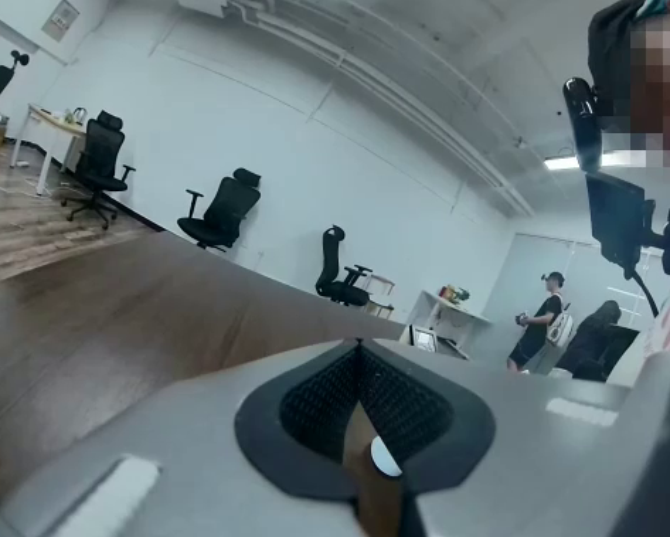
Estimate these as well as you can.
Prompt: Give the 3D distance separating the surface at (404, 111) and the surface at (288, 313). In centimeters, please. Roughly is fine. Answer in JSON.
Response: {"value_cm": 270}

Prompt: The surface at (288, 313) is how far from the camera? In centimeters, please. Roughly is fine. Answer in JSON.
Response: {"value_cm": 62}

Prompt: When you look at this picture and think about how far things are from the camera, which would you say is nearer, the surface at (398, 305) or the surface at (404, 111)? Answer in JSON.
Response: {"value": "surface at (404, 111)"}

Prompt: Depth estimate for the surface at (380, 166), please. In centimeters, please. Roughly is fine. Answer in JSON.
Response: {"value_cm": 260}

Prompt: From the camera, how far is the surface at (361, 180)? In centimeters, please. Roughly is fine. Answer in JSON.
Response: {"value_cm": 260}

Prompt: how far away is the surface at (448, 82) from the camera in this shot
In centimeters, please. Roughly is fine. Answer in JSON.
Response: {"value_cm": 199}

